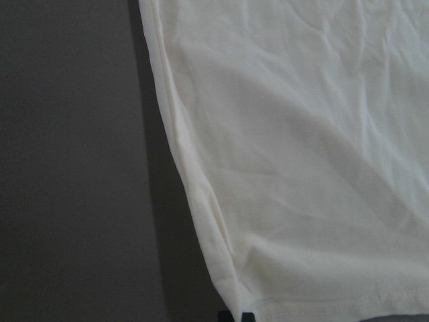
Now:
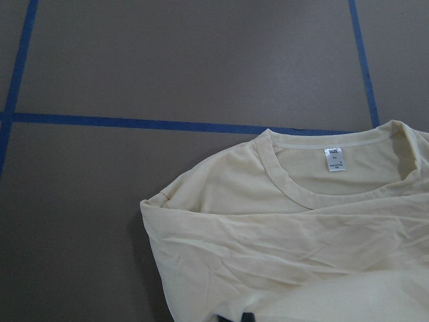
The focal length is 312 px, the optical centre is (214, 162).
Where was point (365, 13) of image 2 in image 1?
out of view
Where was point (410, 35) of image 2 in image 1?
out of view
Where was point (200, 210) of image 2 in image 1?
out of view
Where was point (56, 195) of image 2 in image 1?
out of view
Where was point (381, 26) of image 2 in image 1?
out of view
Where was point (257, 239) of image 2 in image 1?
out of view
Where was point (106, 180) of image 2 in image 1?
out of view
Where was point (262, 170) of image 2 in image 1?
out of view
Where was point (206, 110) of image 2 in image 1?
out of view
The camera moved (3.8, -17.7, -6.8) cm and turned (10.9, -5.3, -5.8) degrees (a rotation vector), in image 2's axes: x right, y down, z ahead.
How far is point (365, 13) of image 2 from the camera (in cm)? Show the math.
Same point in image 1: out of view, so can't triangulate
Depth: about 41.8 cm
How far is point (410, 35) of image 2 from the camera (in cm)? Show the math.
Same point in image 1: out of view, so can't triangulate
Depth: about 41.7 cm
